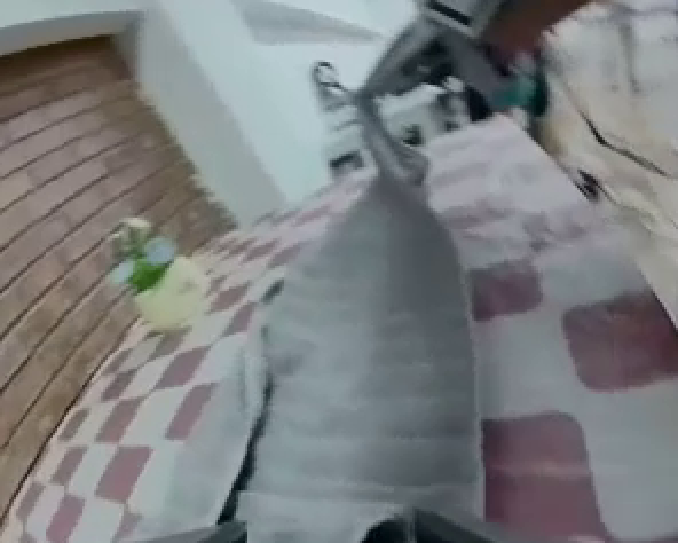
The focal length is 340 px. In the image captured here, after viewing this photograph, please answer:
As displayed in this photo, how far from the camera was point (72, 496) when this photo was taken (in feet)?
0.955

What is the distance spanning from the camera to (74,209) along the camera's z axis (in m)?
0.660

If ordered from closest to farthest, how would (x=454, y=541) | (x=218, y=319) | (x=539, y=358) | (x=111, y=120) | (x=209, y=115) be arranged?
(x=454, y=541) → (x=539, y=358) → (x=218, y=319) → (x=111, y=120) → (x=209, y=115)

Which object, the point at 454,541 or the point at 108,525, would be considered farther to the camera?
the point at 108,525

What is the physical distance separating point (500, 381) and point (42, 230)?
820mm

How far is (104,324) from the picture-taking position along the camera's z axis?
64.3 cm

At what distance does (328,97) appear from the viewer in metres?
2.298

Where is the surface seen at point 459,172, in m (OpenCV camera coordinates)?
(0.166, -0.141, 0.476)

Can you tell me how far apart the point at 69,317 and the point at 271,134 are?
0.816 metres

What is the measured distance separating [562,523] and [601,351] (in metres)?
0.099

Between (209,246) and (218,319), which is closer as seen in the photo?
(218,319)

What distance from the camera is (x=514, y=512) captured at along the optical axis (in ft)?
0.395

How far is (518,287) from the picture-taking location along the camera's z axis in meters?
0.238

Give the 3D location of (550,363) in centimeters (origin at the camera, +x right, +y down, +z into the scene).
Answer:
(12.2, 4.8, 17.6)

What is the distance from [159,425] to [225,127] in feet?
2.954

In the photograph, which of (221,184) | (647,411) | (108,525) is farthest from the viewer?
(221,184)

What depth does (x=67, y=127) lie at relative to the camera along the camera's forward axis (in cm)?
69.1

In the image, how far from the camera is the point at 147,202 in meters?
0.853

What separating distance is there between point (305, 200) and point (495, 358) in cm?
62.6

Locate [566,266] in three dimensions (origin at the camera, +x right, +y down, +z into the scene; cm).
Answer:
(16.6, -0.9, 23.1)

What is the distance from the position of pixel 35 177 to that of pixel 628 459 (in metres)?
0.955

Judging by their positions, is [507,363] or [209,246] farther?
[209,246]

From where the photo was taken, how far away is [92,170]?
729 mm
